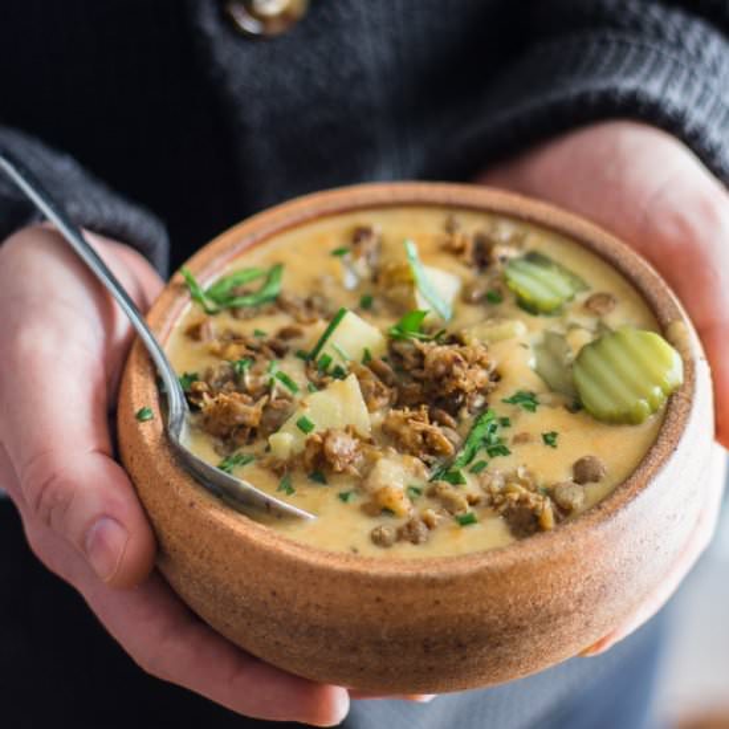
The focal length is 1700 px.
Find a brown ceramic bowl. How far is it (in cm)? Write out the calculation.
Pixel: (436, 591)
Endpoints: (155, 528), (696, 501)
Apparent size = sqrt((696 - 155)^2 + (528 - 501)^2) = 542 px
Physical size: about 12.6 cm
Distance = focal length * physical size / apparent size = 1700 * 12.6 / 542 = 39.5 cm
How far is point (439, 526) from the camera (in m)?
0.395
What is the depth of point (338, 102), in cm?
53.1
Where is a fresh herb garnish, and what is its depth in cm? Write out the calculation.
Pixel: (231, 284)
Endpoints: (190, 294), (280, 282)
Apparent size = sqrt((280 - 190)^2 + (294 - 282)^2) = 91 px
Physical size: about 2.5 cm
Distance = focal length * physical size / apparent size = 1700 * 2.5 / 91 = 46.7 cm
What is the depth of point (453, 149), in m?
0.549
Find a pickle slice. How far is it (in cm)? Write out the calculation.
Pixel: (627, 375)
Endpoints: (577, 390), (680, 358)
Apparent size = sqrt((680 - 577)^2 + (390 - 358)^2) = 108 px
Physical size: about 2.7 cm
Distance = focal length * physical size / apparent size = 1700 * 2.7 / 108 = 42.5 cm
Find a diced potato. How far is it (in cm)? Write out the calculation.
Pixel: (322, 416)
Endpoints: (271, 446), (361, 395)
Apparent size = sqrt((361 - 271)^2 + (446 - 395)^2) = 103 px
Physical size: about 2.5 cm
Distance = focal length * physical size / apparent size = 1700 * 2.5 / 103 = 41.3 cm
